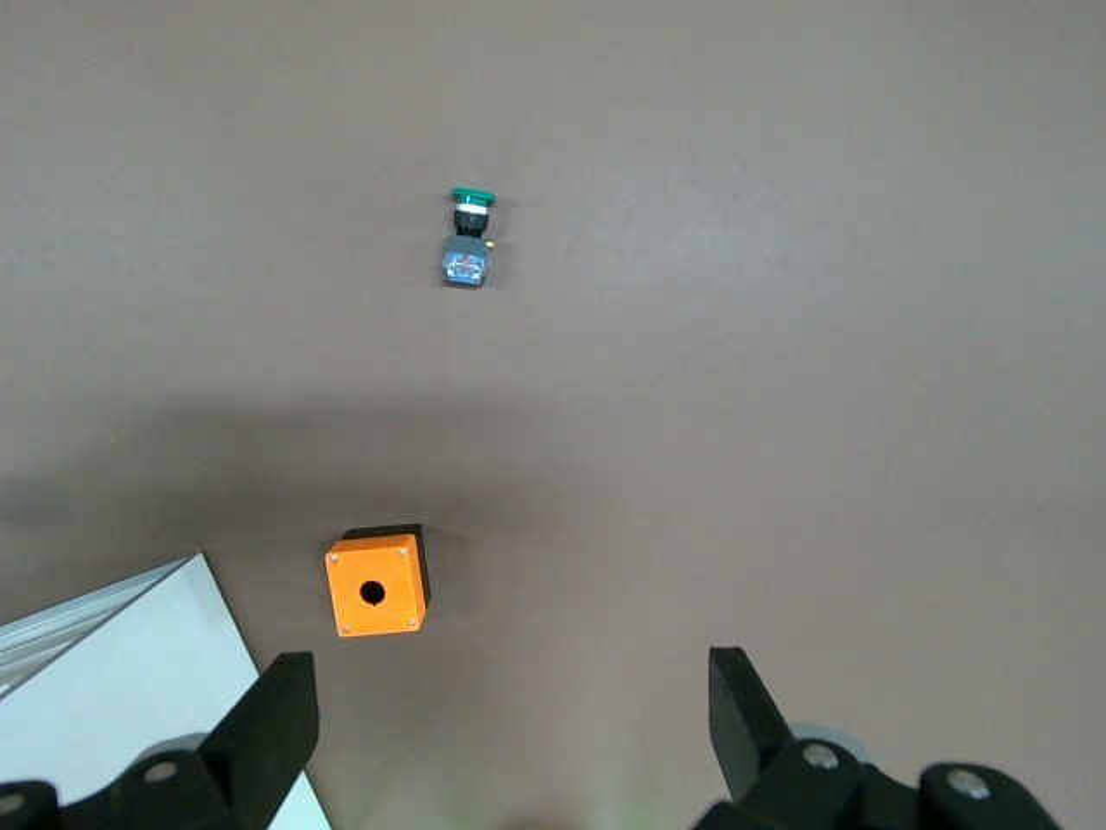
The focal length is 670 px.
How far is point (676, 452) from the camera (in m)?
0.620
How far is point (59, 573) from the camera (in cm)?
63.5
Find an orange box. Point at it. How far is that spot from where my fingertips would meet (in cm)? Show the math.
Where the fingertips would meet: at (512, 661), depth ≈ 16.4 cm
Orange box: at (377, 578), depth ≈ 57.3 cm
Forward = object depth - fingertip depth = 57.3 - 16.4 = 40.9 cm
Right of the fingertips ≈ -14.3 cm
Down from the fingertips ≈ 7.8 cm
Distance = √(forward² + right² + down²) = √(40.9² + (-14.3)² + 7.8²) = 44.0 cm
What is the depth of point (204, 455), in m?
0.618
